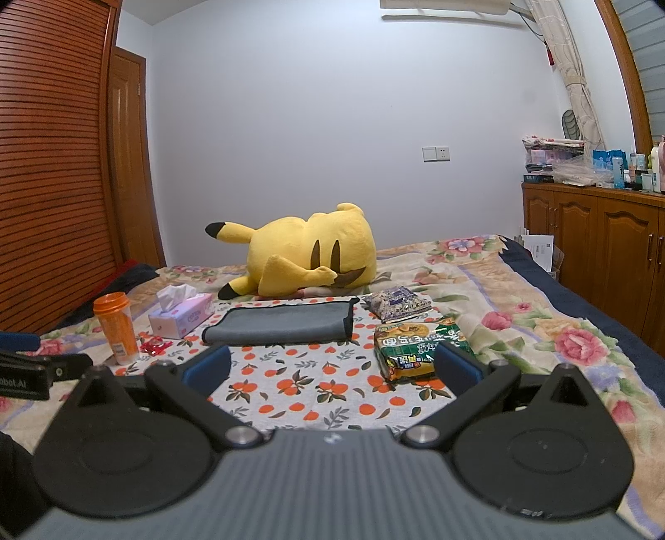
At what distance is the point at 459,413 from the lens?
0.061m

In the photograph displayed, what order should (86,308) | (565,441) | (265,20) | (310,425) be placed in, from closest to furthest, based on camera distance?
1. (565,441)
2. (310,425)
3. (86,308)
4. (265,20)

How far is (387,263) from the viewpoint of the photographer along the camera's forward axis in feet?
3.497

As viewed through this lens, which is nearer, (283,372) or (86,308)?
(283,372)

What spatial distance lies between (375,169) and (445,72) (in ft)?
2.759

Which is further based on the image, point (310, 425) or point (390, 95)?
point (390, 95)

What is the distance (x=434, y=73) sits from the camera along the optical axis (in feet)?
5.284

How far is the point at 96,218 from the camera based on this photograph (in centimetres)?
91.7

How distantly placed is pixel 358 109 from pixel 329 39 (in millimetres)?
567

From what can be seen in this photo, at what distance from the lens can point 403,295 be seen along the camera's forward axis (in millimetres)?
667

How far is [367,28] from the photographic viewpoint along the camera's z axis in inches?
61.42

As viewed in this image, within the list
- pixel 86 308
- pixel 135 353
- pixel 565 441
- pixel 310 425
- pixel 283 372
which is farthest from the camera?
pixel 86 308

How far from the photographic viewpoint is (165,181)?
1.978m

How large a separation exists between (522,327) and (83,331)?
108.9 cm

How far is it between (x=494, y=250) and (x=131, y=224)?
2082 millimetres

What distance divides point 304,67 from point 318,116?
0.375m

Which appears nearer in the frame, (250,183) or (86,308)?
(86,308)

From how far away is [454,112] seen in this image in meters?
1.669

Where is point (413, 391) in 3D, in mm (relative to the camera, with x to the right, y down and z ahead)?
(109, 164, 389)

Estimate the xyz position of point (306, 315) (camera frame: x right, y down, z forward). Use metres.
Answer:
(-0.059, 0.094, 0.661)

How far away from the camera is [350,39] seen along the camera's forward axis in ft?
5.242

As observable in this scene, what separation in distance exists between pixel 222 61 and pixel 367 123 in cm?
114.3

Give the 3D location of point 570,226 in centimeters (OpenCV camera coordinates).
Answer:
(121.9, -23.5, 123.3)
